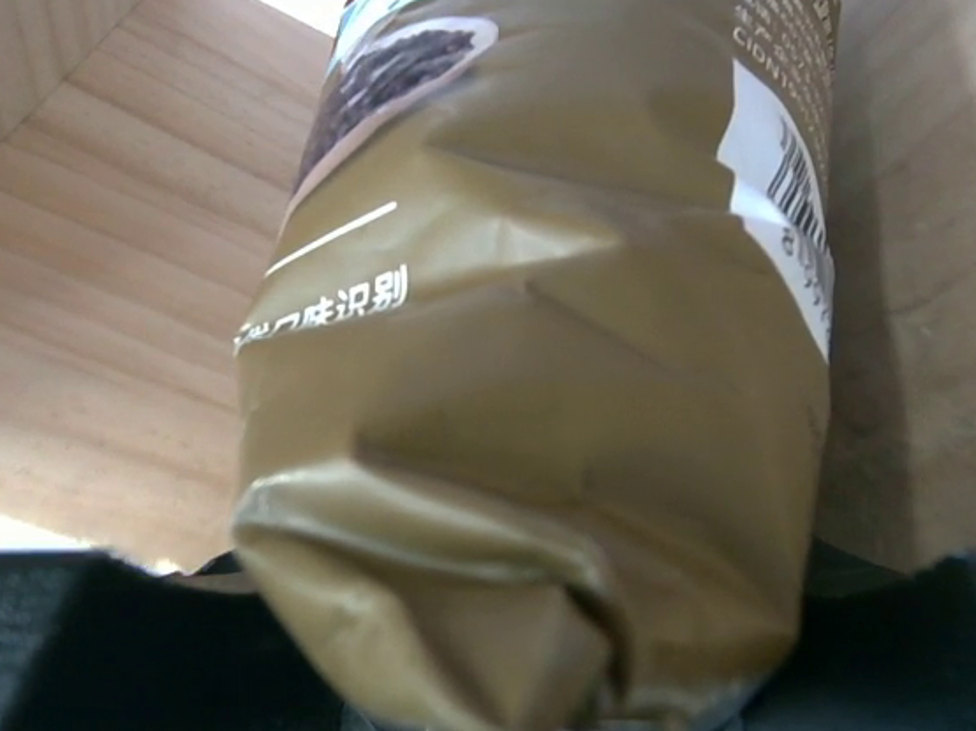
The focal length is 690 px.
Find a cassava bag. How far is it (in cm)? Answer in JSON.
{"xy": [531, 344], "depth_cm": 6.6}
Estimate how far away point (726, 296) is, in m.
0.07
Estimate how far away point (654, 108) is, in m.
0.08
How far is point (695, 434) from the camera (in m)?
0.07
